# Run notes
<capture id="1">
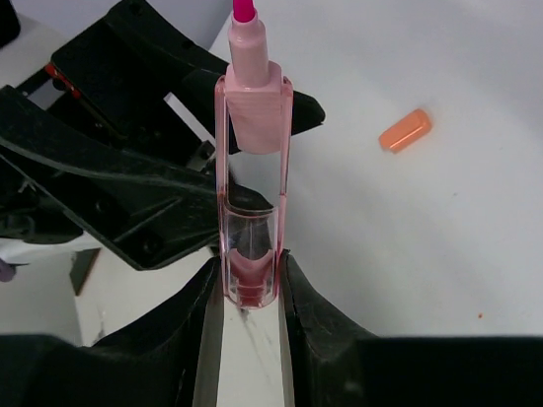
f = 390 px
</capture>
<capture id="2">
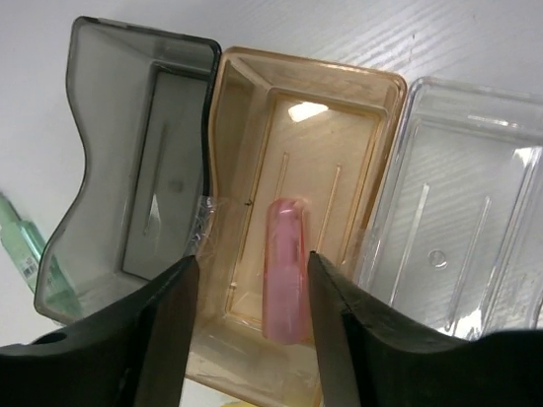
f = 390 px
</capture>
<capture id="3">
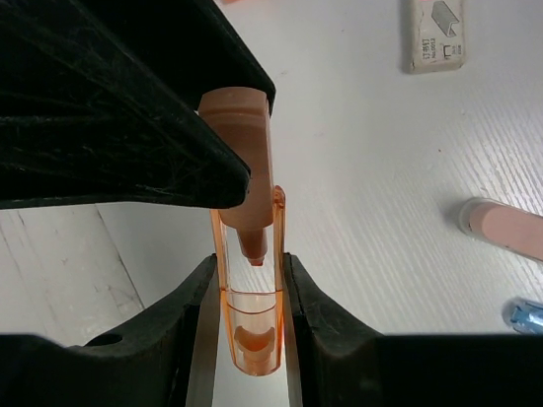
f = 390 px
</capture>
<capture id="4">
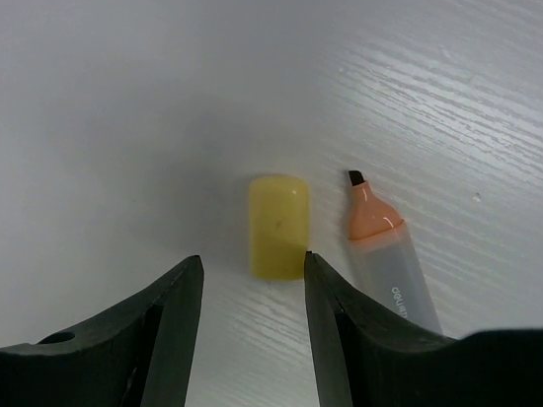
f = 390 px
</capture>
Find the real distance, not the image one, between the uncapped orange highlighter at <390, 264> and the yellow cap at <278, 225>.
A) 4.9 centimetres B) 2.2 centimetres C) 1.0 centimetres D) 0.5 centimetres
A
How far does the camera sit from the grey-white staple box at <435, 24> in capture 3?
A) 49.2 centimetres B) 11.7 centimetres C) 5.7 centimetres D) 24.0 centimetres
D
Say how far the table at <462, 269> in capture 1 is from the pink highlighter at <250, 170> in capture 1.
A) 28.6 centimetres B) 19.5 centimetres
A
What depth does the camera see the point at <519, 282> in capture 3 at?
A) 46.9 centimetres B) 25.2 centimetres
B
